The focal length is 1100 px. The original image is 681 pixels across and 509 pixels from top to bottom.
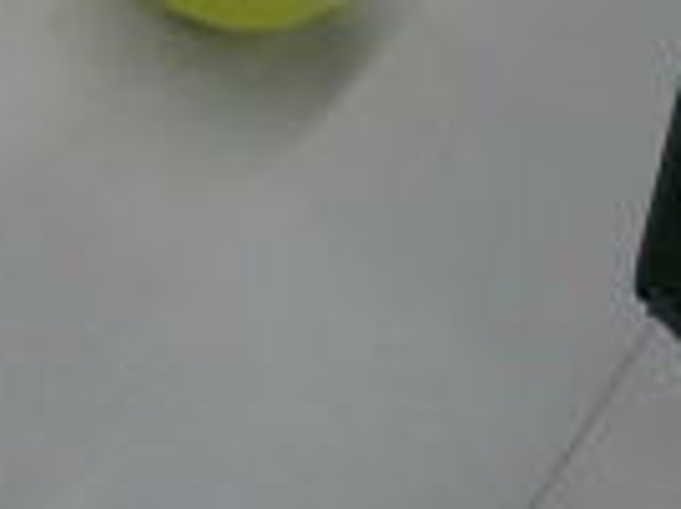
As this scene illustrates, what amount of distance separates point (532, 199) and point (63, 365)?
113 mm

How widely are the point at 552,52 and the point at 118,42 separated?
0.107 m

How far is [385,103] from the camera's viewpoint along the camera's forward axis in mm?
257

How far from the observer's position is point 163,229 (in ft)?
0.735

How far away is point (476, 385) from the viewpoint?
23.0 cm

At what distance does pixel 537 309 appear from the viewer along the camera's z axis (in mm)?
243

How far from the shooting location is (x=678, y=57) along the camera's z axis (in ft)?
0.964

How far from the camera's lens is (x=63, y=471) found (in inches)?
7.63

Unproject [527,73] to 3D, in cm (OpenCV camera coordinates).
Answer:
(4.3, -4.4, 27.5)

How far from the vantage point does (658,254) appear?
0.336ft

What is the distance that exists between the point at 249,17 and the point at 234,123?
0.97 inches

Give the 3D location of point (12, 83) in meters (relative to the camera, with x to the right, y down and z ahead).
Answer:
(-0.071, -0.037, 0.230)

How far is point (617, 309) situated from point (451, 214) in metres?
0.040

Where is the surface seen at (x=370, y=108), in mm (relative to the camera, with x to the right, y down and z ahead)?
(6, -33, 255)

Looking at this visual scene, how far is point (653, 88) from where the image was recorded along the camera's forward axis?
0.286 meters

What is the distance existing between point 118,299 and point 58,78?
0.181 feet

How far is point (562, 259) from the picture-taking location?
0.252 m
